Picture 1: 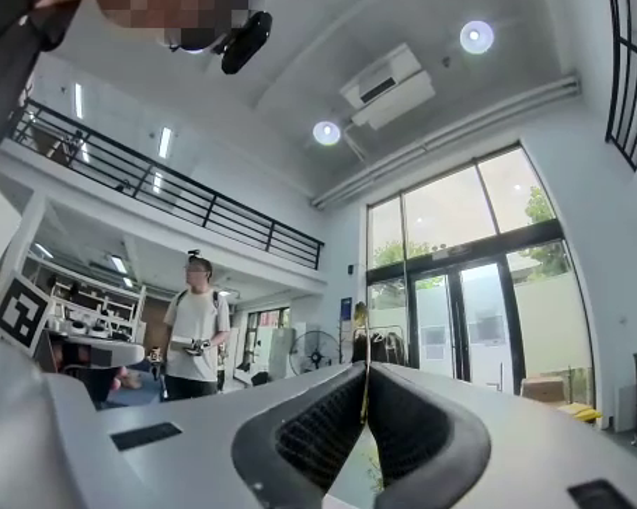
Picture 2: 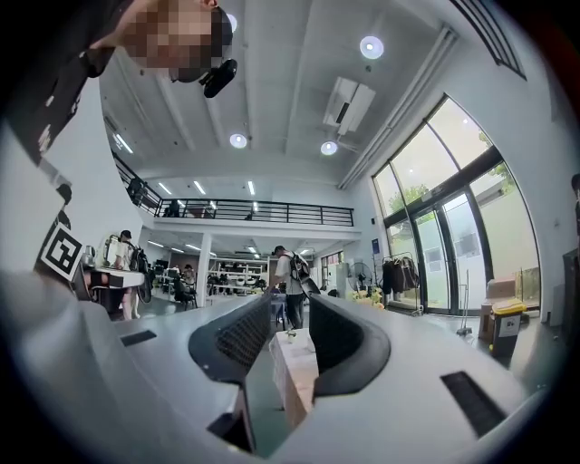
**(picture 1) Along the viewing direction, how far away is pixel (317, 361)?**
Around 9.6 ft

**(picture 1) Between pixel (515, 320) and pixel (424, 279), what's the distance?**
Around 5.1 ft

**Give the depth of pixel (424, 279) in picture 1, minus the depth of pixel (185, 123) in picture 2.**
-1.7 ft

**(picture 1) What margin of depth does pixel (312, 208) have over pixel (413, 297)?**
Around 7.3 ft

